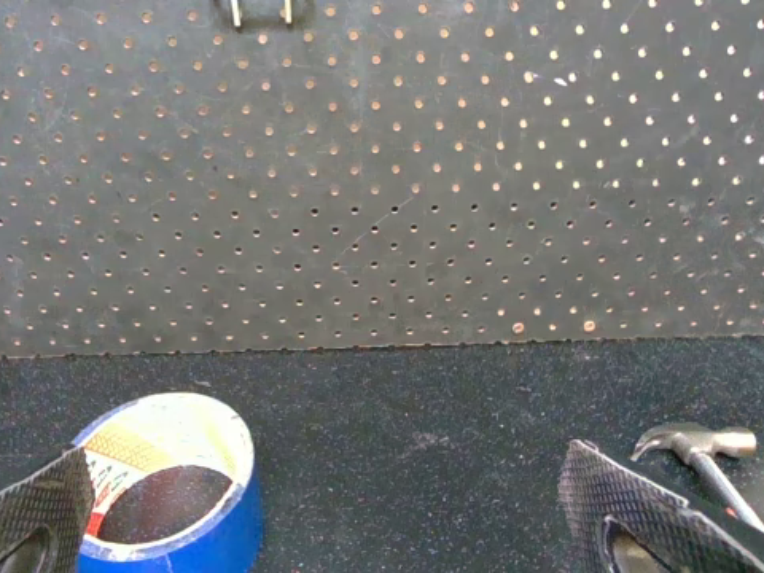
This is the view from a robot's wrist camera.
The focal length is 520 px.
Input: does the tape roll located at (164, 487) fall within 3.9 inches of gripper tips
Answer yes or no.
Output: no
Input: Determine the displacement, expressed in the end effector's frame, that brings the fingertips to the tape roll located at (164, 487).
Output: left: 3.6 inches / down: 6.0 inches / forward: 4.8 inches
